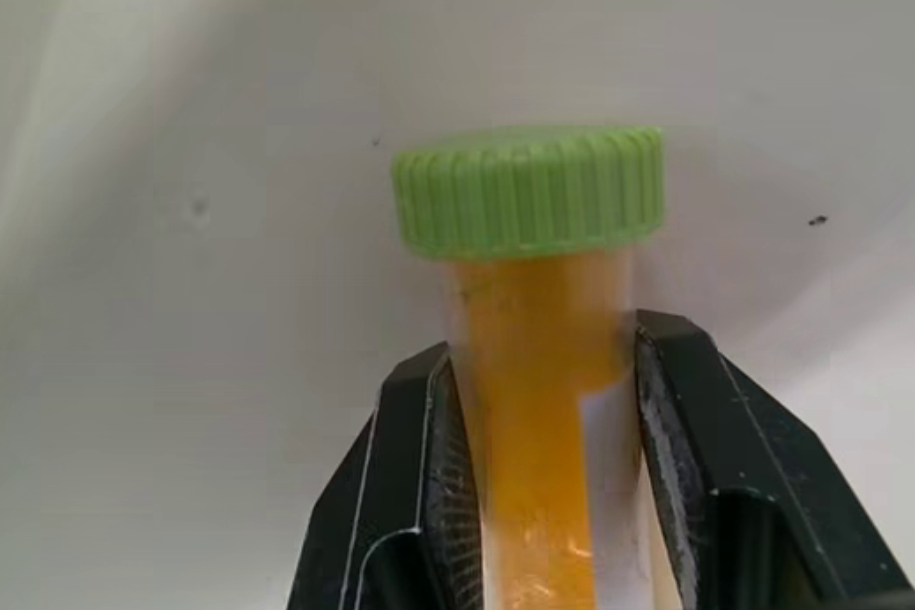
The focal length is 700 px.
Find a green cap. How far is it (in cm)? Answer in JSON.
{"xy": [533, 191], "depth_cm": 7.5}
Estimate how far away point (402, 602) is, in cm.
6.6
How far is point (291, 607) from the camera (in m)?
0.062
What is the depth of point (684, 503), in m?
0.072
